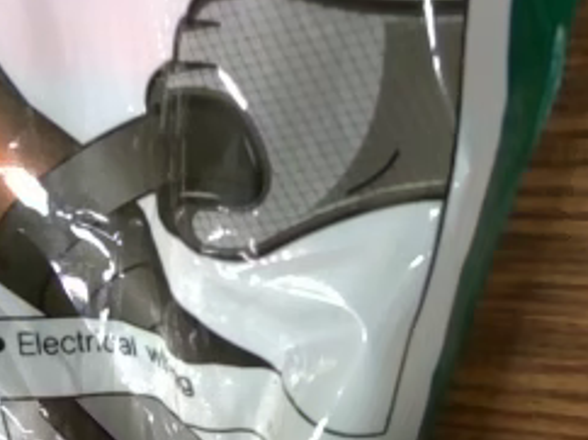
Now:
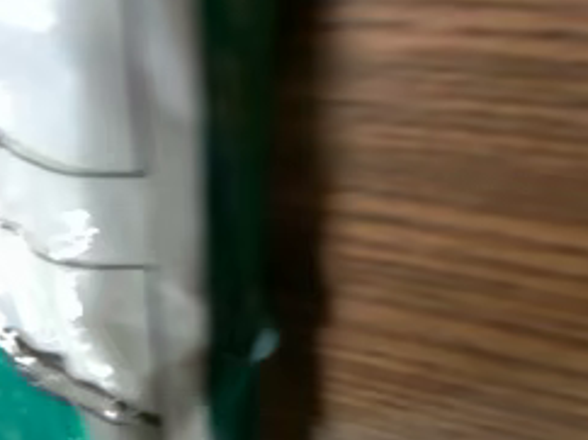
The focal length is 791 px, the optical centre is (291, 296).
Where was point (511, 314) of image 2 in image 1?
out of view
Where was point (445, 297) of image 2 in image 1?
out of view
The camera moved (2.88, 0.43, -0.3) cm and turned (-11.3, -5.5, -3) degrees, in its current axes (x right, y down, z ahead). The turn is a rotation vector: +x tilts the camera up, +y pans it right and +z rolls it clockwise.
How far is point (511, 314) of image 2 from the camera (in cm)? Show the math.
Match in image 1: out of view, so can't triangulate
Depth by eye ≈ 7.5 cm
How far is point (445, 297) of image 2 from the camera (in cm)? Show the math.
Match in image 1: out of view, so can't triangulate
Depth by eye ≈ 7.8 cm
